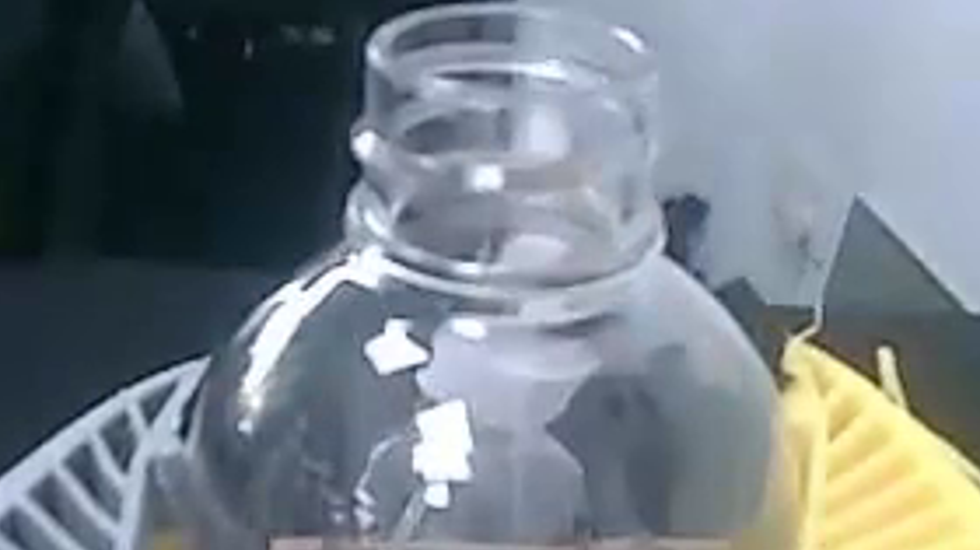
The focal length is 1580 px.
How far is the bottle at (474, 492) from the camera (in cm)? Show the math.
Physical size ≈ 4.3 cm
Endpoints: (173, 492), (792, 492)
Apparent size = 792 - 173 = 619 px
Depth = focal length × physical size / apparent size = 1580 × 4.3 / 619 = 11.0 cm
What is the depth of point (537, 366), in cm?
10.7
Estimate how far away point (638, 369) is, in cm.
10.8
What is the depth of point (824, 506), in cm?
11.0
